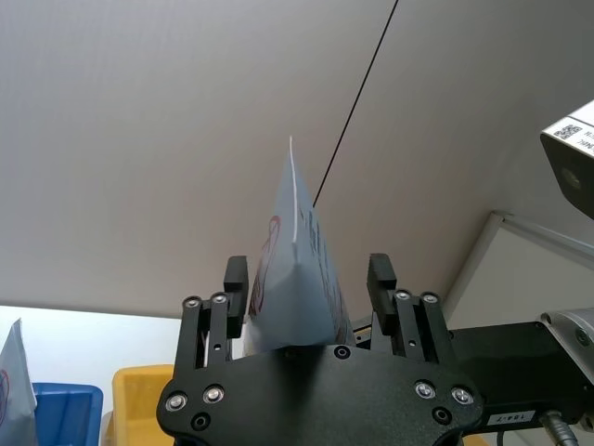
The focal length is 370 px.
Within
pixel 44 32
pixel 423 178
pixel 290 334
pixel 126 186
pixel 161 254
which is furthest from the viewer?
pixel 423 178

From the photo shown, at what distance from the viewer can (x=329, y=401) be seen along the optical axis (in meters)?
0.101

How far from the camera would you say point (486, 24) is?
586 mm

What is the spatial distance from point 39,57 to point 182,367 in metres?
0.444

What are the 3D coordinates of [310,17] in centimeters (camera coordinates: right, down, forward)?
(1.6, -27.2, 49.3)

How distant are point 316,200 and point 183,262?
0.238 meters

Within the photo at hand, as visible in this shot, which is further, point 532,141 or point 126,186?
point 532,141

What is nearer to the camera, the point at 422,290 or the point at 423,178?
the point at 423,178

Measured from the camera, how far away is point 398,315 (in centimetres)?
14.3

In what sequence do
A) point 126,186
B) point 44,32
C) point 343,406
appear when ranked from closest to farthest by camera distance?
point 343,406
point 44,32
point 126,186

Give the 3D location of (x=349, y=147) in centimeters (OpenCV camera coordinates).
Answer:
(8.3, -11.5, 59.6)

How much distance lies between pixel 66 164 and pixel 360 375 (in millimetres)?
487

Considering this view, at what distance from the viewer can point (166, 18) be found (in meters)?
0.435

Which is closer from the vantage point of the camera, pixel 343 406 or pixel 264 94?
pixel 343 406

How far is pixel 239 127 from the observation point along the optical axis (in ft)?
1.711

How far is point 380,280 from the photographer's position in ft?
0.523

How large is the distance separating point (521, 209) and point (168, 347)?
763 millimetres

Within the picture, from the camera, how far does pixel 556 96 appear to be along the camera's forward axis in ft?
2.283

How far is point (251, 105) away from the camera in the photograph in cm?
51.4

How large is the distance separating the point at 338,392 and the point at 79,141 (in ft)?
1.568

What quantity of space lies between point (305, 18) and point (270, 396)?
504mm

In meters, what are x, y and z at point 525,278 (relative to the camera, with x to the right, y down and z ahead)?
(0.436, 0.116, 0.696)

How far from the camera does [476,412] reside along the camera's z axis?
9.8cm
